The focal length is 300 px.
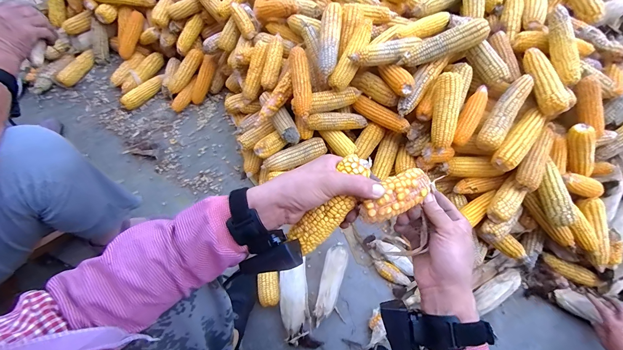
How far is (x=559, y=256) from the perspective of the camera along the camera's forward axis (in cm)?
80.3

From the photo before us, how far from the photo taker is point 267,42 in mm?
815

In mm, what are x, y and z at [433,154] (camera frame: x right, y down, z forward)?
(288, -48, 694)

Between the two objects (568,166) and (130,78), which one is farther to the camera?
(130,78)

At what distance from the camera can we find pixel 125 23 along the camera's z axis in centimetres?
110.4

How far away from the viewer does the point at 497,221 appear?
67.5cm

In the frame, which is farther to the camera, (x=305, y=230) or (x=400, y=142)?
(x=400, y=142)

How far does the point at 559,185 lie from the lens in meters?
0.679

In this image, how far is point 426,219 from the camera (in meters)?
0.354

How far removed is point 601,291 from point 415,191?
2.788 feet

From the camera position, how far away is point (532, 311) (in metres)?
0.785

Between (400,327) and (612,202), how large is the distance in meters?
0.821

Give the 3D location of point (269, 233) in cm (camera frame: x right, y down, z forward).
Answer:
(-4.6, 6.4, 32.1)

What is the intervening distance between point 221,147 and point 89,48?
67.9 centimetres

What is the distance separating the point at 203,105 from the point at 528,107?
96.1 cm

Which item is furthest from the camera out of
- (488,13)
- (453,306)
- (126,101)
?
(126,101)

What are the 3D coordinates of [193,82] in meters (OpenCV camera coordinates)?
(-0.413, -0.322, 1.027)

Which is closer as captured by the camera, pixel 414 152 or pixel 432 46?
pixel 432 46

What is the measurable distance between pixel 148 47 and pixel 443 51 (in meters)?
1.002

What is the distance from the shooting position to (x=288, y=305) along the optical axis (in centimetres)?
73.3

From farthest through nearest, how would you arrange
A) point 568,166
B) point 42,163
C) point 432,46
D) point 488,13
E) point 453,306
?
point 488,13 > point 568,166 > point 432,46 > point 42,163 > point 453,306

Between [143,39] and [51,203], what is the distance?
0.775 meters

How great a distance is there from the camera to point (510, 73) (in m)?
0.726
